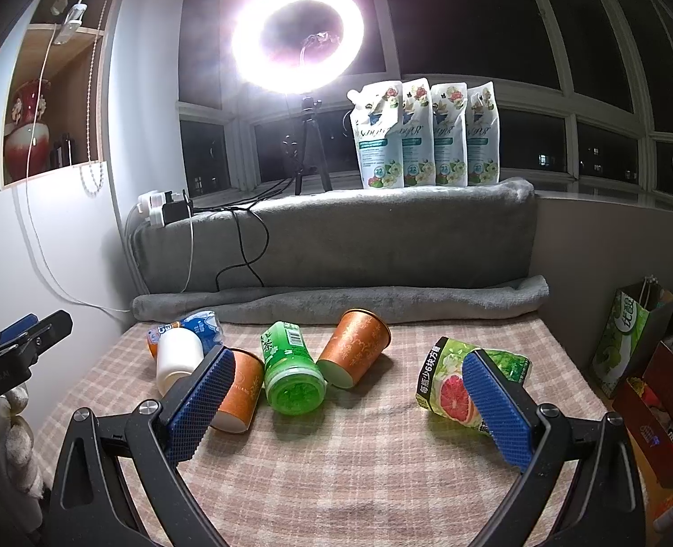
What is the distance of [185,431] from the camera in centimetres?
6.7

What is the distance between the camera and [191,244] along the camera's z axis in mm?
490

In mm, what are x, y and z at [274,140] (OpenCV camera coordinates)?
(-290, -609, 1145)

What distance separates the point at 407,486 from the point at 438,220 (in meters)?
0.360

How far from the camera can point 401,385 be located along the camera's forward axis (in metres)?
0.304

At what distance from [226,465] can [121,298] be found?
53.6cm

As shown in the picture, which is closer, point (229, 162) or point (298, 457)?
point (298, 457)

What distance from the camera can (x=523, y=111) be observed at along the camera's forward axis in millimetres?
880

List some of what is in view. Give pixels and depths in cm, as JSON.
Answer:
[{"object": "checked beige tablecloth", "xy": [345, 481], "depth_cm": 19.4}, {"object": "green grapefruit-printed snack packet", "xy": [453, 383], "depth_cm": 21.0}, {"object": "green tea bottle", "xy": [291, 372], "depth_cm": 26.1}]

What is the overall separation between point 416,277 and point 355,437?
0.915ft

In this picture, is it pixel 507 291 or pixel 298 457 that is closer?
pixel 298 457

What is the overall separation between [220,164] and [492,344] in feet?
3.956

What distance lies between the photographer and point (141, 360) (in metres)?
0.384

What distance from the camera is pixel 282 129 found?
111.8 cm

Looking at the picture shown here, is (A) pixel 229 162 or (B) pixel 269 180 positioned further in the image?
(B) pixel 269 180

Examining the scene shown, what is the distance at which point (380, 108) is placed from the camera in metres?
0.456

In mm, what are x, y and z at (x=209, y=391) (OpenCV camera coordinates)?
(-46, 43, 86)

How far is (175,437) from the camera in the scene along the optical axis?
6.1 cm
